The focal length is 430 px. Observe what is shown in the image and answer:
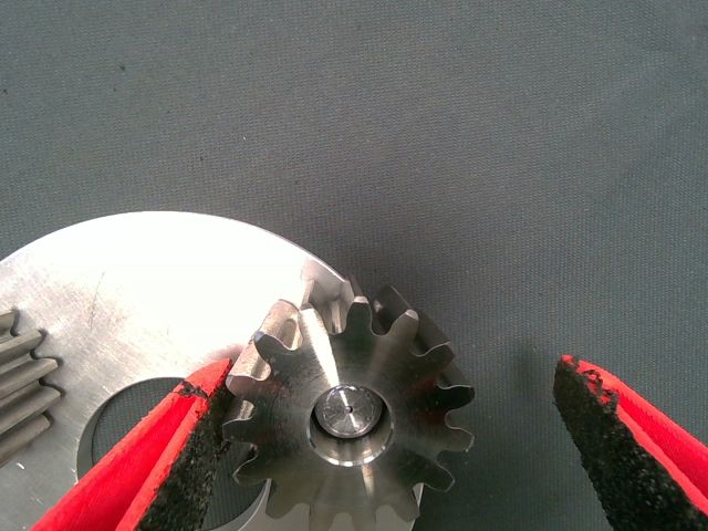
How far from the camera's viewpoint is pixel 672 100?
0.406 ft

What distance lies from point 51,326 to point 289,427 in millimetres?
71

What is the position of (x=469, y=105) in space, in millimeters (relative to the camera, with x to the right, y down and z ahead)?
(30, -43, 118)

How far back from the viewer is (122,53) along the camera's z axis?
0.354ft

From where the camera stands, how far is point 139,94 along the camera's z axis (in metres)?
0.109

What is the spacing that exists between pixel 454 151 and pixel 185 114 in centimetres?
7.3

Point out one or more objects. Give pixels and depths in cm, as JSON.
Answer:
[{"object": "toothed larger gear", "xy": [349, 416], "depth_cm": 8.3}]

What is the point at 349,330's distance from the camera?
0.078 m

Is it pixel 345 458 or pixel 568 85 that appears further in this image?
pixel 568 85

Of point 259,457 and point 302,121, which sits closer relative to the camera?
point 259,457

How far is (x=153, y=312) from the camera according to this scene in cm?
10.8

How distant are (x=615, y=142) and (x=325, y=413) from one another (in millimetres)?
111

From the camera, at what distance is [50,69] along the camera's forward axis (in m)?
0.106

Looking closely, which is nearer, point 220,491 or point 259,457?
point 259,457

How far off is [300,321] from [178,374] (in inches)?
2.02

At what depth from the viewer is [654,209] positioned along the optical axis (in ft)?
0.416

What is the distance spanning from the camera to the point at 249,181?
114 millimetres

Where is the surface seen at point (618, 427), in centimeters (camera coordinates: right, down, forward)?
(4.6, 3.0, 7.4)
